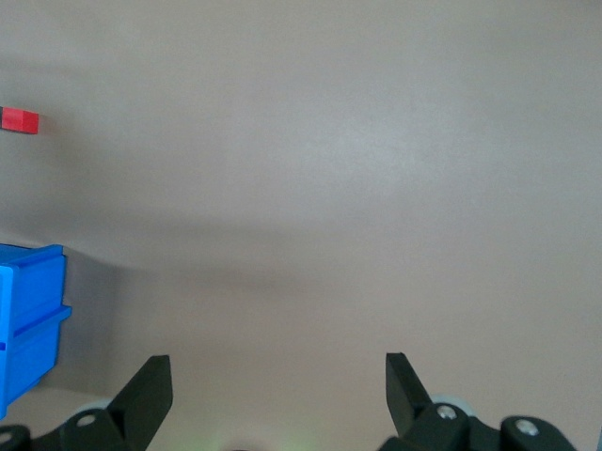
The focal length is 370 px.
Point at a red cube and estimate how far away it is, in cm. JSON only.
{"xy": [19, 121], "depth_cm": 60.4}
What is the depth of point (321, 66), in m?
0.622
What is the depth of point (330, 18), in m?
0.611
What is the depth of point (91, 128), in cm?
64.5
